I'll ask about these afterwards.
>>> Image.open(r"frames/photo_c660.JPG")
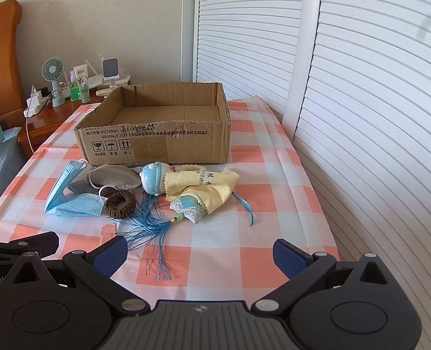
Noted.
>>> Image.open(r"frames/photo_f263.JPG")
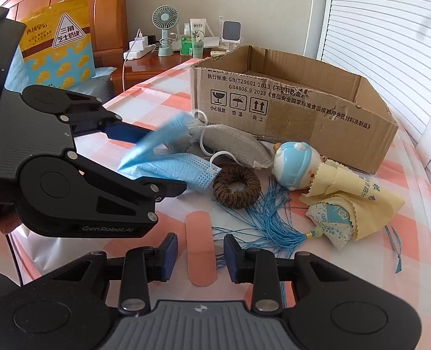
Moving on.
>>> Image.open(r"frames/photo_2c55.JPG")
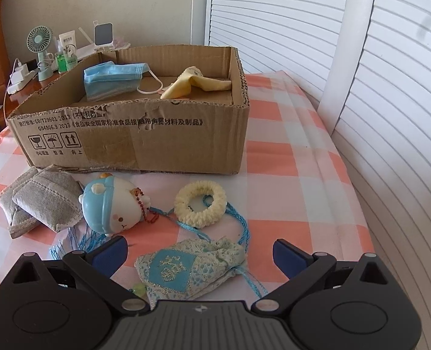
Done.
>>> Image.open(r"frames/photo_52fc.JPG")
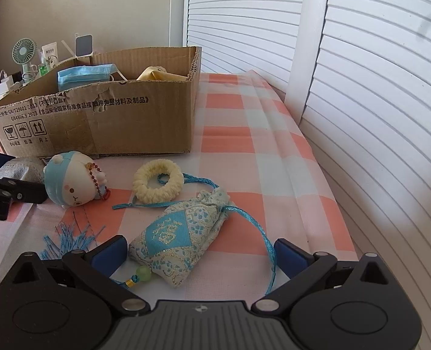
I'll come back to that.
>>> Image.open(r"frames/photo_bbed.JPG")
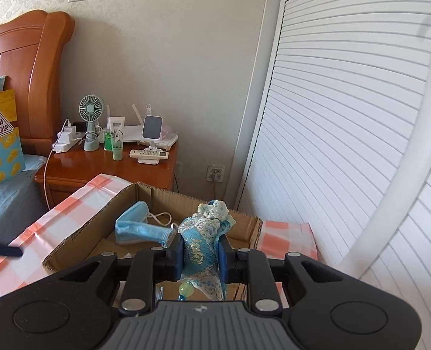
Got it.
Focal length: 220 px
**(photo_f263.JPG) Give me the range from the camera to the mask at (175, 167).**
roughly 199 mm

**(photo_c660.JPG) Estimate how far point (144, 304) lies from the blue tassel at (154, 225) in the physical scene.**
roughly 226 mm

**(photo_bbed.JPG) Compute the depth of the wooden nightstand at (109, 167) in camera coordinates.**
roughly 692 mm

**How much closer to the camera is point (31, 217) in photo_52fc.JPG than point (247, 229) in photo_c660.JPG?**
127 mm

